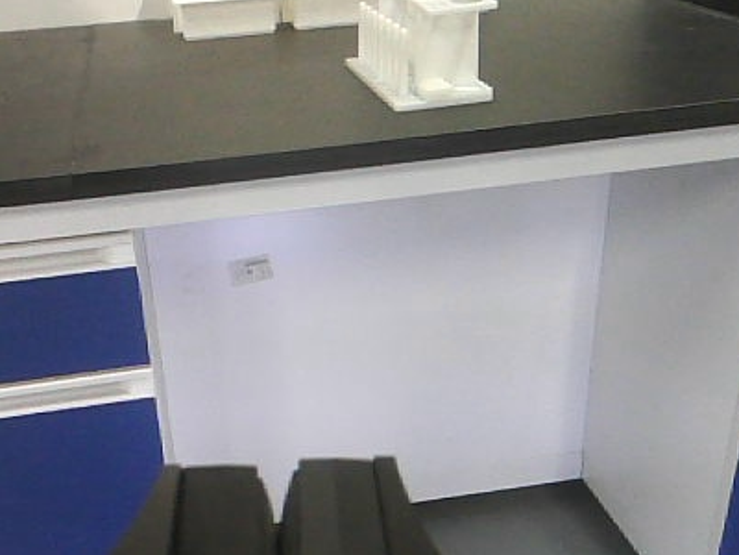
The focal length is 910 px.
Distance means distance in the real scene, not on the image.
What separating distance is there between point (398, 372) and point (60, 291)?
0.672m

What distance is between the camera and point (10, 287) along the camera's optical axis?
83.5cm

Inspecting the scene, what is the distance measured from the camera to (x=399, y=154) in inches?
33.58

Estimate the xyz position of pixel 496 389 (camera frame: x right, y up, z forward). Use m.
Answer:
(0.199, -0.178, 1.469)

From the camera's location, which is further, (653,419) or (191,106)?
(653,419)

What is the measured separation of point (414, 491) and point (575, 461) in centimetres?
27.9

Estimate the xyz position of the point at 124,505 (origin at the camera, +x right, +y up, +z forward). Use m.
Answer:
(-0.263, -0.247, 0.956)

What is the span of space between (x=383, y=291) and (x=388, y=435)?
25.7cm

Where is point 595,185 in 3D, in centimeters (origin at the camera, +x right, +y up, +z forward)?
(32.1, 13.0, 135.5)

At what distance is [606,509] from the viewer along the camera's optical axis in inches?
59.93

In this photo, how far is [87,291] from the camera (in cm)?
85.4

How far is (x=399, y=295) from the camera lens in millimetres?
1355

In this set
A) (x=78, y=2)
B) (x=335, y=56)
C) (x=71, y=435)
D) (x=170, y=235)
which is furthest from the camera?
(x=78, y=2)

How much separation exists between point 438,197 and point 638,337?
342 millimetres

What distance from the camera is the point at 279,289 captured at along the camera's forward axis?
4.275 feet

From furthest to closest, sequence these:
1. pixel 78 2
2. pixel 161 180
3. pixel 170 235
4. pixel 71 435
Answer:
pixel 78 2 > pixel 170 235 > pixel 71 435 > pixel 161 180

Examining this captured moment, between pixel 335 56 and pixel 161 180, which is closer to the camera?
pixel 161 180

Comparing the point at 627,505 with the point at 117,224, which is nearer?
the point at 117,224

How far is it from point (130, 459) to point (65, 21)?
0.817 metres

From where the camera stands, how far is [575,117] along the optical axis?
88.4 cm

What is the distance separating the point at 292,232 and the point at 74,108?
386mm

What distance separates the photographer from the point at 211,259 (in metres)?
1.260

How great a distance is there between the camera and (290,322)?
133.1 centimetres
